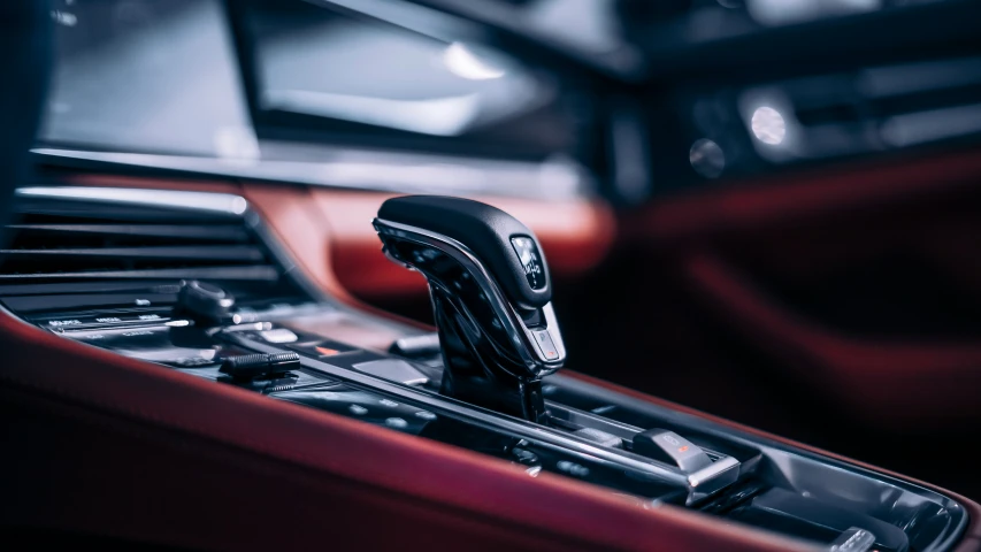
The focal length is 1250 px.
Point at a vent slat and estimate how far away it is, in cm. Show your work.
Location: (143, 231)
Endpoints: (7, 227), (246, 234)
Size in the image = sqrt((246 - 7)**2 + (234 - 227)**2) = 239 px
Physical size ~ 14.3 cm
Distance from the camera = focal length * physical size / size in the image = 1250 * 14.3 / 239 = 74.8 cm
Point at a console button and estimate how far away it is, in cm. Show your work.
Location: (260, 365)
Endpoints: (221, 368), (299, 361)
Size in the image = sqrt((299 - 221)**2 + (368 - 361)**2) = 78 px
Physical size ~ 3.6 cm
Distance from the camera = focal length * physical size / size in the image = 1250 * 3.6 / 78 = 57.7 cm
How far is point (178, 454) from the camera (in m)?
0.507
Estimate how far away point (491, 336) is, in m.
0.595
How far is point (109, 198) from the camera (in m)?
0.701
